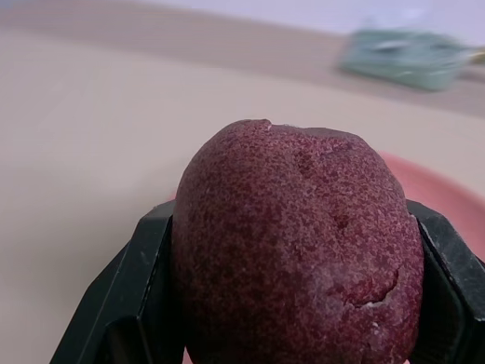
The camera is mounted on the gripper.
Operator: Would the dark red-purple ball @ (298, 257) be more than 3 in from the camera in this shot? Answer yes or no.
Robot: no
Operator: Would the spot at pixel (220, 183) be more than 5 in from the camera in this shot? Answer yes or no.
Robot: no
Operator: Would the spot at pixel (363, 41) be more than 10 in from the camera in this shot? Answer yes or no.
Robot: yes
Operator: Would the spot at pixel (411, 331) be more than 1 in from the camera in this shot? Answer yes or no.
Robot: yes
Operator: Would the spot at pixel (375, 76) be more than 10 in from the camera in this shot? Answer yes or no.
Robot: yes
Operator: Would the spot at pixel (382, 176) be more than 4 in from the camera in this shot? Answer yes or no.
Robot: no
